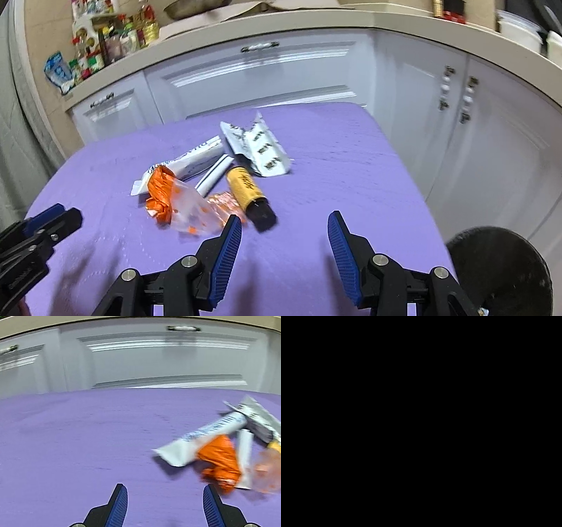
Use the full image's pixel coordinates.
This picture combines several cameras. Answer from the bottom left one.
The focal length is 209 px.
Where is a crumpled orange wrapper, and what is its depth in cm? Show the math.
Location: (219, 460)
Edge pixels: (212, 439), (226, 493)
Apparent span = √((226 − 212)² + (493 − 439)²) = 56 px
Real span ≈ 5.9 cm
Distance from the camera = focal length × real span ÷ apparent span = 209 × 5.9 ÷ 56 = 22.0 cm
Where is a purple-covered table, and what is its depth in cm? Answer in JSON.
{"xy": [30, 456], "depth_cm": 23.3}
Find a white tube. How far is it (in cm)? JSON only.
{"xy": [199, 436], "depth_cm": 24.2}
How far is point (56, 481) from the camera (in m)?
0.208
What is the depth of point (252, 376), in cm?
85.8
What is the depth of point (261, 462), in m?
0.217
